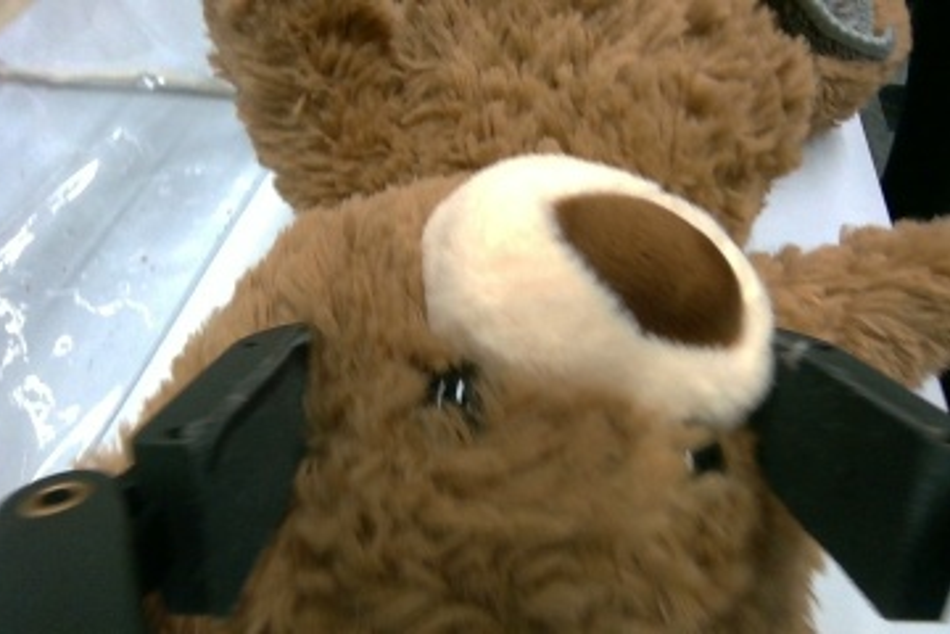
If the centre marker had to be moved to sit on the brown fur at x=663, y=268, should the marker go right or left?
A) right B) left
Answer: A
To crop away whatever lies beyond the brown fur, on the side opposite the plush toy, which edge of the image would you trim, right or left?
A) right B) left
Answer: A
